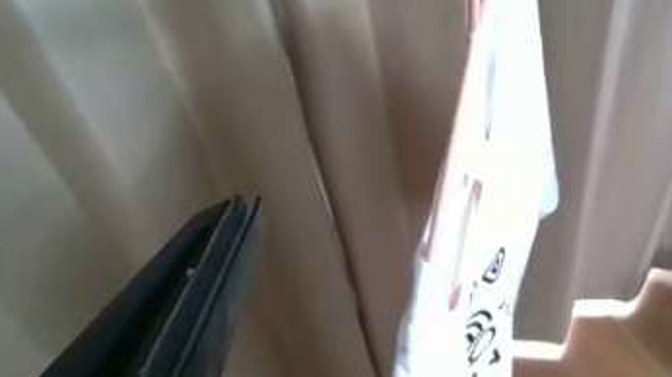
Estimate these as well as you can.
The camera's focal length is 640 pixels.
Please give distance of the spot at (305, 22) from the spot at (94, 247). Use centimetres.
36.3 centimeters
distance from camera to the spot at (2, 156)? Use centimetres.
69.0 centimeters
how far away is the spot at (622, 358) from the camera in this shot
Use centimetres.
131.1 centimeters
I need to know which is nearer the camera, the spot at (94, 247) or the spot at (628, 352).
the spot at (94, 247)
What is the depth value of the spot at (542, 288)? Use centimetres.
122.4 centimeters
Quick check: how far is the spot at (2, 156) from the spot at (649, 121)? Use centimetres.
91.1 centimeters
